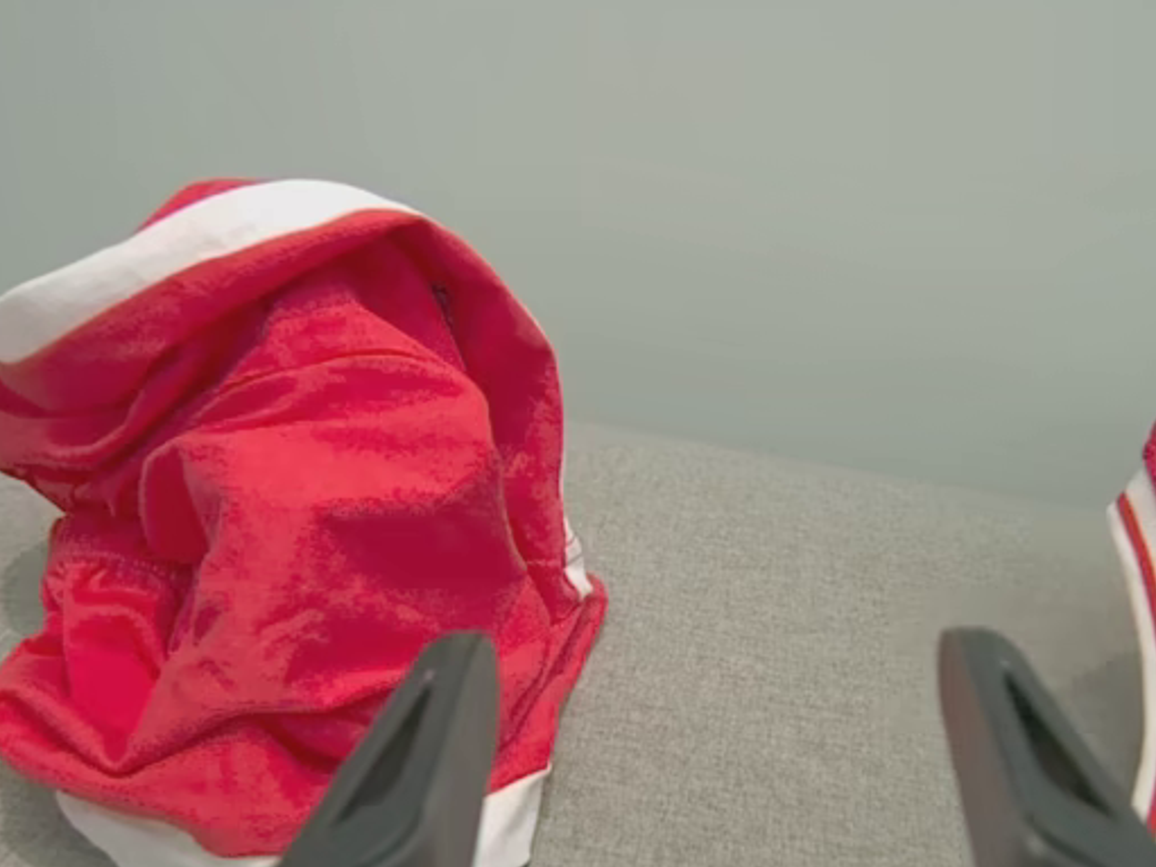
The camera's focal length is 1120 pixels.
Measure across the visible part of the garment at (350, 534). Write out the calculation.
Physical span ≈ 12.9 cm
Edges: (41, 587), (563, 498)
Span in the image = sqrt((563 - 41)^2 + (587 - 498)^2) = 530 px
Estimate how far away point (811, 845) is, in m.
0.264
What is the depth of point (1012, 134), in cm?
65.8
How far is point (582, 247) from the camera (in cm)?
70.8
